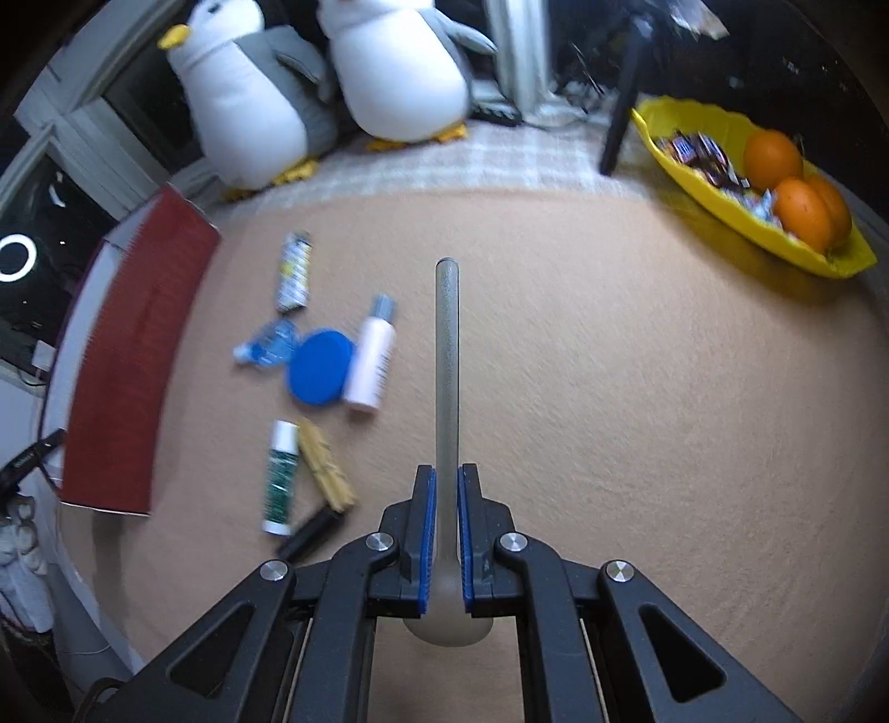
Operator: For my lab report, what is the width of the white bottle?
Robot: about 2 cm
Operator: Would you say the green tube or the patterned lighter is farther from the camera?
Robot: the patterned lighter
Operator: which one is more distant the spoon or the yellow dish
Robot: the yellow dish
